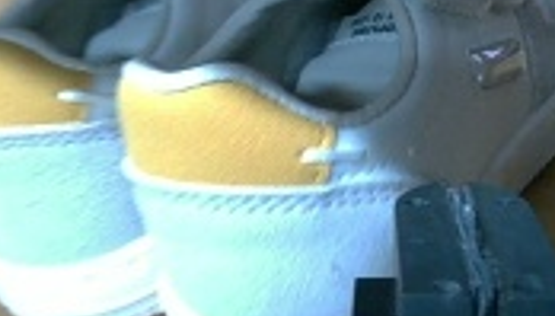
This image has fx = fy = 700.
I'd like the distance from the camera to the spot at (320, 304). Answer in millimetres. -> 107 millimetres.
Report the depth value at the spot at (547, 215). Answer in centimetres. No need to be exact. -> 16 centimetres.
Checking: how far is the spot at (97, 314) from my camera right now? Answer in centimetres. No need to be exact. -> 17 centimetres.
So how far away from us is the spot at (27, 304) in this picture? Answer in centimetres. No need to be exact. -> 17 centimetres.
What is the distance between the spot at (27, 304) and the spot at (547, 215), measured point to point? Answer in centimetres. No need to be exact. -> 13 centimetres.
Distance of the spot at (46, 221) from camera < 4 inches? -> No.
